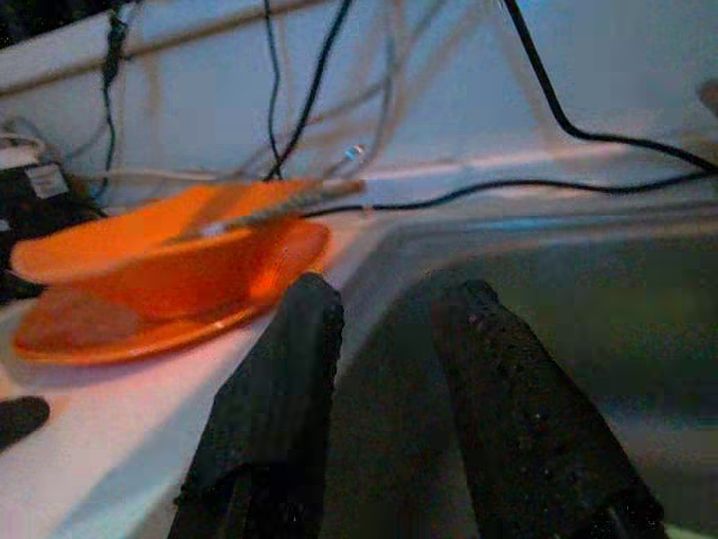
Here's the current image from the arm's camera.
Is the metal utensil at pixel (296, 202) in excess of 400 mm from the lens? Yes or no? no
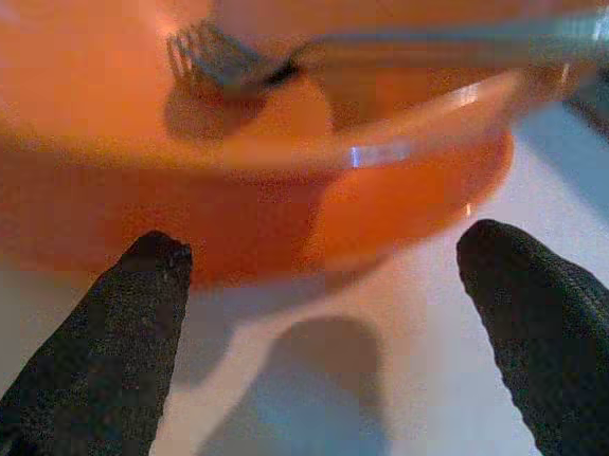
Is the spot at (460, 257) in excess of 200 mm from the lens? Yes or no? no
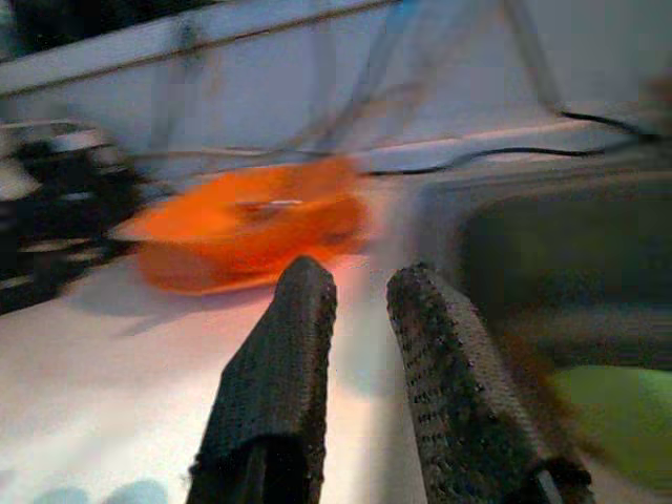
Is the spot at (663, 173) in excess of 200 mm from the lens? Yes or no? yes
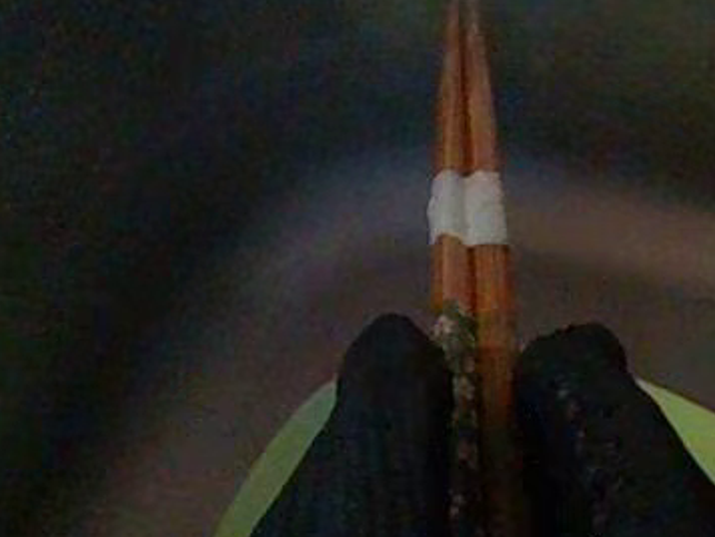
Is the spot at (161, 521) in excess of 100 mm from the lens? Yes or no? yes
